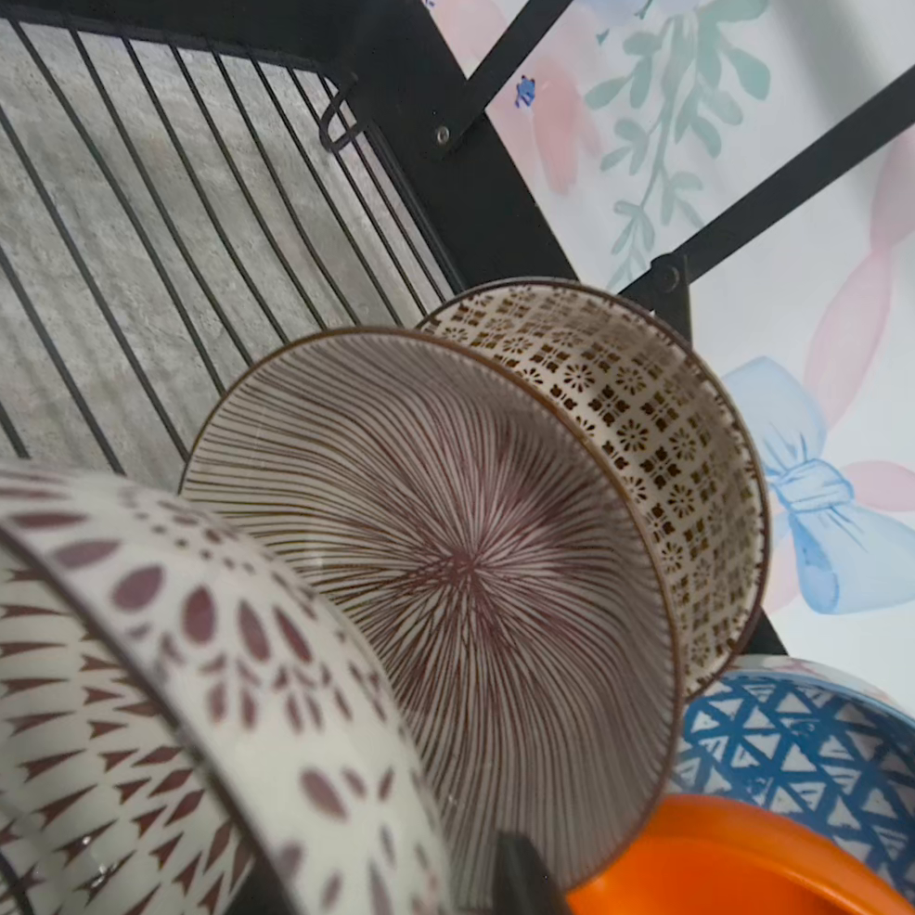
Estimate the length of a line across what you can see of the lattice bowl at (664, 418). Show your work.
Physical span ≈ 9.3 cm
Edges: (512, 278), (755, 609)
Span in pixels = √((755 - 512)² + (609 - 278)²) = 411 px
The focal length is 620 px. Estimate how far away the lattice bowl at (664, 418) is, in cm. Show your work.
Depth = focal length × physical span / span in pixels = 620 × 9.3 / 411 = 14.0 cm
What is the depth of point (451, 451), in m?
0.148
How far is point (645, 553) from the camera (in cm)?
9.2
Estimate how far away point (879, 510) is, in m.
0.311
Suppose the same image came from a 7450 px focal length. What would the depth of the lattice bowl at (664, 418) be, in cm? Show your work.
Depth = focal length × physical span / span in pixels = 7450 × 9.3 / 411 = 168.6 cm
